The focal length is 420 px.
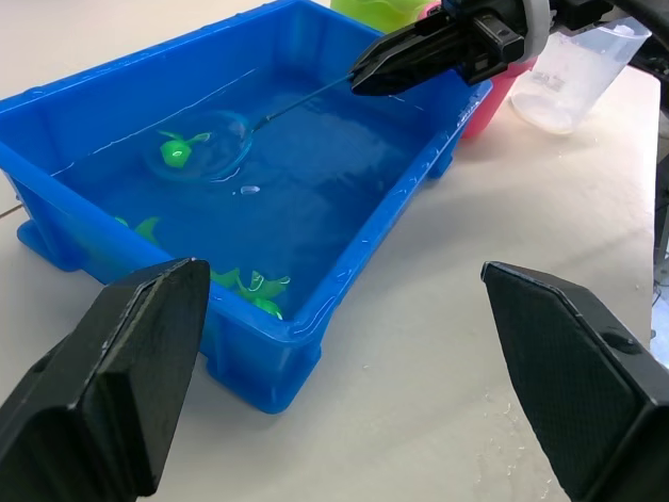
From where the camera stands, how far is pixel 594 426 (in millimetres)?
64

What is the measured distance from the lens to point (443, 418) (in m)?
0.205

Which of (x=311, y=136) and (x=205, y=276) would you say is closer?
(x=205, y=276)

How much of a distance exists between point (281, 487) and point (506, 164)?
310 mm

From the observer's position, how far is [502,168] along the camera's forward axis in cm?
35.8

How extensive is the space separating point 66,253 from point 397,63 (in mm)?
205

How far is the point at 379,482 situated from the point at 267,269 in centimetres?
11.8

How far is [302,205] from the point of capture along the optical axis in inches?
10.53

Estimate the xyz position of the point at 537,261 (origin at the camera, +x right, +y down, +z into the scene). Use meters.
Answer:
(0.144, 0.008, 0.296)

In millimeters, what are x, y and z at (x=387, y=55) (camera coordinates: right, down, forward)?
(30, -113, 241)

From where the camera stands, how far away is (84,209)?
16.0cm

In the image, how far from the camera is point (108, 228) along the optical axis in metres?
0.158

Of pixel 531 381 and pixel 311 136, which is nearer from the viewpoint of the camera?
pixel 531 381

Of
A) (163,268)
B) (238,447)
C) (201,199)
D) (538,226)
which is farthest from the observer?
(538,226)

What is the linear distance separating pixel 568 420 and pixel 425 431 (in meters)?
0.141

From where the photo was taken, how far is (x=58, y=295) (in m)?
0.206

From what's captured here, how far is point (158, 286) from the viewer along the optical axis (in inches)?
2.87

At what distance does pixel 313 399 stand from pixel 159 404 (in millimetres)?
137

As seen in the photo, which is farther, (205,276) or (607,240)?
(607,240)

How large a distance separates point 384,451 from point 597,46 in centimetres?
38.4

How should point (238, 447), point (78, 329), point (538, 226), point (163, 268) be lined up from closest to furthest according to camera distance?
point (78, 329) < point (163, 268) < point (238, 447) < point (538, 226)

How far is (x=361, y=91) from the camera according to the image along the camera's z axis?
261 mm

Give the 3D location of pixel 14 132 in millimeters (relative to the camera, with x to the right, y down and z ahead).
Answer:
(-151, -56, 195)
